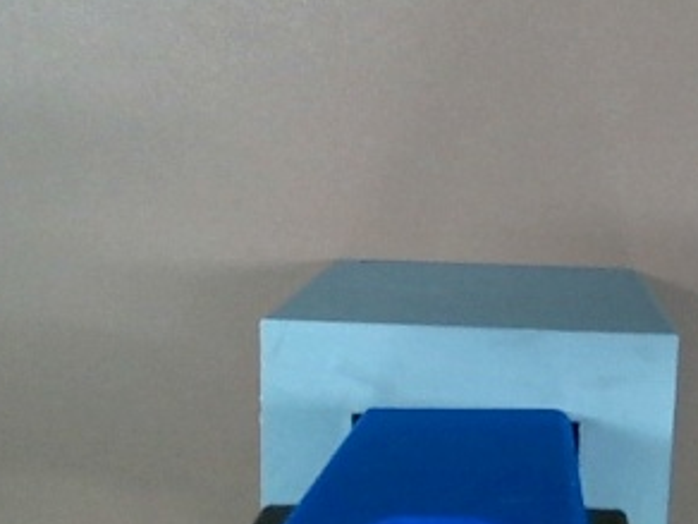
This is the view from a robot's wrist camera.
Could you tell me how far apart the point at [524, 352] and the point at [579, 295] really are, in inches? roughly 1.6 in
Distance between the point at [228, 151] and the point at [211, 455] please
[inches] roughly 3.7 in
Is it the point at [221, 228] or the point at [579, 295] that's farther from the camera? the point at [221, 228]
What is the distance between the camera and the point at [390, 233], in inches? roughly 10.8 in
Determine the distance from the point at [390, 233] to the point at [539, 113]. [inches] roughly 2.2 in
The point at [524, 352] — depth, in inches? roughly 7.7 in
